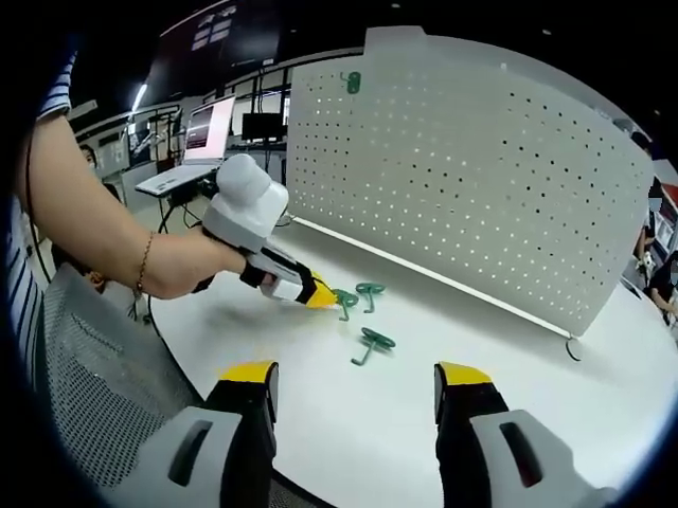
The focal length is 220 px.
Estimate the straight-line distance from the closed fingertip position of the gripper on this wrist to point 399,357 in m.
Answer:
0.137

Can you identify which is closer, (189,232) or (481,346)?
(189,232)

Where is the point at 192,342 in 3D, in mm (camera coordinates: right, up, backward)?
(-201, -104, -216)

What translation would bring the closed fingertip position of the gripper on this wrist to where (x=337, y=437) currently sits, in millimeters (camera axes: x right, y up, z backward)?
(-25, -108, -30)

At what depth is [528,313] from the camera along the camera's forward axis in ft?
0.978

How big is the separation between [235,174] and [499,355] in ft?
1.213

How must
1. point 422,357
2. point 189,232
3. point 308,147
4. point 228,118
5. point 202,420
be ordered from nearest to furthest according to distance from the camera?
point 202,420 < point 189,232 < point 422,357 < point 308,147 < point 228,118

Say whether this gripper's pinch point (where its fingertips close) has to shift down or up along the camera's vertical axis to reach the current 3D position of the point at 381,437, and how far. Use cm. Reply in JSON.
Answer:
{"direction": "down", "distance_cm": 11.1}

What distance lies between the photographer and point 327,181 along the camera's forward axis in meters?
0.426

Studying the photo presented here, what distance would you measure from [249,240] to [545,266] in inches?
15.79

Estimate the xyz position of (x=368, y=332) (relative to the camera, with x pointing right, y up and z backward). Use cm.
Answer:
(1.9, -8.7, -25.5)

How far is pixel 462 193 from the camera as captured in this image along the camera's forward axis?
11.66 inches

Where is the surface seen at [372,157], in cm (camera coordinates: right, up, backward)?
(3.5, 17.5, -35.2)

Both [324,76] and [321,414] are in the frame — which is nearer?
[321,414]

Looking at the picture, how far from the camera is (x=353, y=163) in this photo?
0.378m

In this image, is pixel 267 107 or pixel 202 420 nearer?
pixel 202 420

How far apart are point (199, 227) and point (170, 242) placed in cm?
4.1

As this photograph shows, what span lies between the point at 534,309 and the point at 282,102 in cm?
503.0

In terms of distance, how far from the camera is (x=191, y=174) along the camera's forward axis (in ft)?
1.727

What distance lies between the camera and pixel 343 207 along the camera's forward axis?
1.418 feet

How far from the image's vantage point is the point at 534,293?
0.281 m

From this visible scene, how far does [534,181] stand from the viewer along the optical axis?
222 millimetres

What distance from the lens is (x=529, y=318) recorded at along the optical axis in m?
0.299

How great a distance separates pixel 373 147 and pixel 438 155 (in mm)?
111

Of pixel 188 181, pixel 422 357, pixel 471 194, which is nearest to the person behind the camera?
pixel 422 357

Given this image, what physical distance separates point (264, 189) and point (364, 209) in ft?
0.845

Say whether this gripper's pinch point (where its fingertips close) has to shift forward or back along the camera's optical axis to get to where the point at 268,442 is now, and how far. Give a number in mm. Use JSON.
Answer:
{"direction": "back", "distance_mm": 69}
